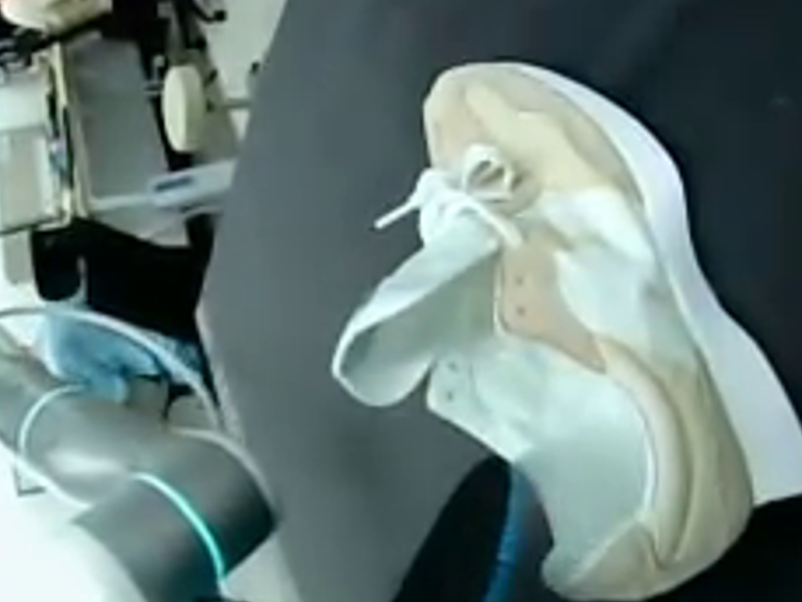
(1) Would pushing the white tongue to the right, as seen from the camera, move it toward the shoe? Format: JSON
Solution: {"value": "yes"}
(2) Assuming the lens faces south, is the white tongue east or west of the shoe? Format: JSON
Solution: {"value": "east"}
